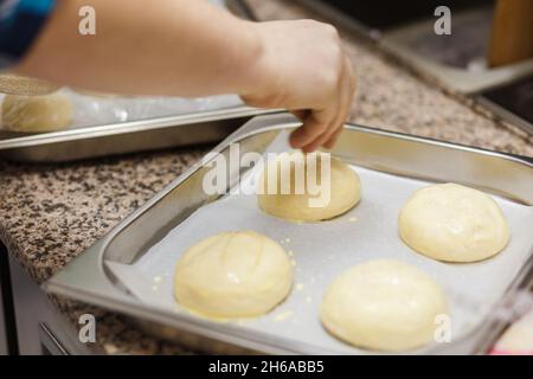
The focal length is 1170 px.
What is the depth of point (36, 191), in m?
1.111
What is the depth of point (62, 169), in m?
1.152
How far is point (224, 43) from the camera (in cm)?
85.4
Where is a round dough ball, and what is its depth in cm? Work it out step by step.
Position in the image: (383, 306)
Edges: (321, 306), (445, 306)
Apparent size = 445 - 321 = 124 px
Physical size ≈ 9.4 cm
Depth = focal length * physical size / apparent size = 1170 * 9.4 / 124 = 88.7 cm
